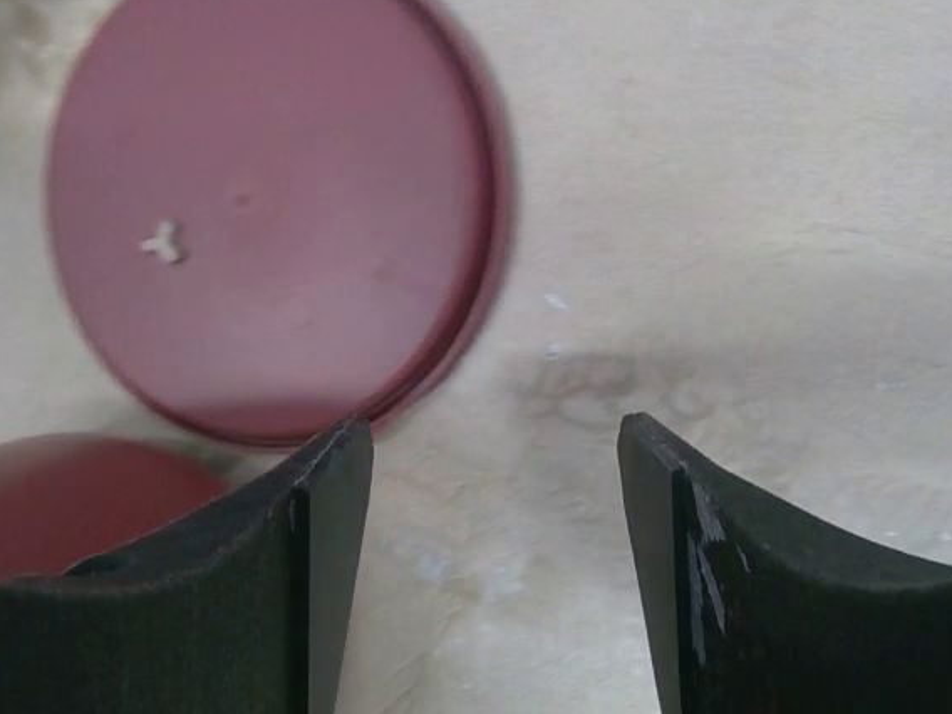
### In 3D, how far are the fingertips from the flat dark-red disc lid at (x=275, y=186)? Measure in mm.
108 mm

